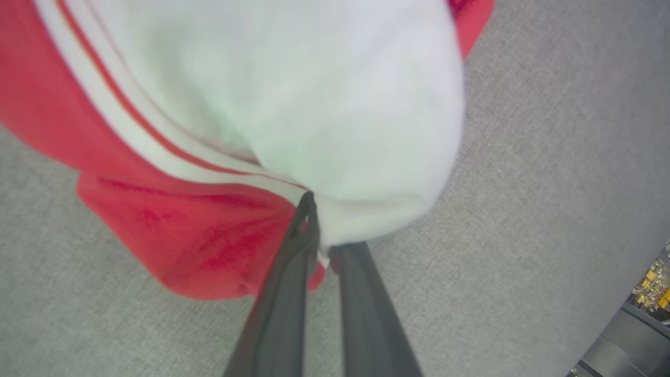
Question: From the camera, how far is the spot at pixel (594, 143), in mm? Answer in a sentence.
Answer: The spot at pixel (594, 143) sits 135 millimetres from the camera.

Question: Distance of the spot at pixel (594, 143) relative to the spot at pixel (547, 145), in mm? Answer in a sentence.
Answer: Going straight from the spot at pixel (547, 145) to the spot at pixel (594, 143) covers 34 millimetres.

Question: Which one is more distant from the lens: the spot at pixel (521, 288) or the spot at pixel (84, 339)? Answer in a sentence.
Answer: Between the spot at pixel (521, 288) and the spot at pixel (84, 339), the object deeper in the scene is the spot at pixel (521, 288).

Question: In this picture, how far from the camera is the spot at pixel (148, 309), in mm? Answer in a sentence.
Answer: The camera is separated from the spot at pixel (148, 309) by 117 millimetres.

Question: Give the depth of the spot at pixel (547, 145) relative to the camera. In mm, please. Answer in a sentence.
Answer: The depth at the spot at pixel (547, 145) is 130 millimetres.

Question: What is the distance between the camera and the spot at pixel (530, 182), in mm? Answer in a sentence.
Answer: Along the camera's viewing axis, the spot at pixel (530, 182) is 132 millimetres out.

